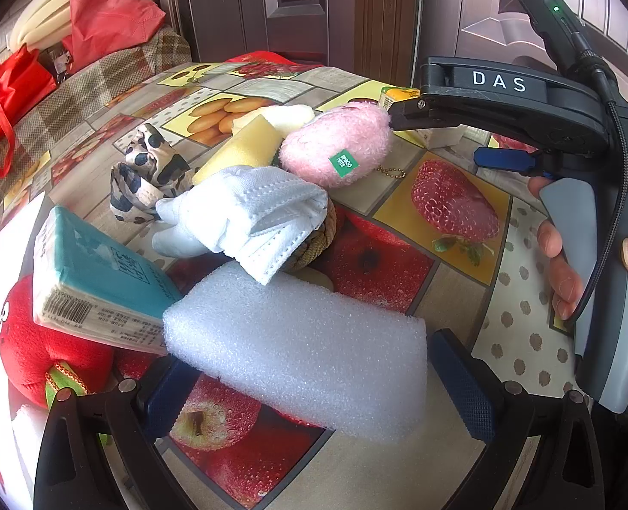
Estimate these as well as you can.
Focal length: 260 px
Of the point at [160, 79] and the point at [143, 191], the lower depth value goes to the point at [143, 191].
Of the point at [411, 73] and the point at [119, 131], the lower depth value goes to the point at [119, 131].
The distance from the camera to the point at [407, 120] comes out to 0.125 m.
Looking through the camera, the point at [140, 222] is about 0.135 m away.
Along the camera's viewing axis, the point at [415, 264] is 0.133 m out.
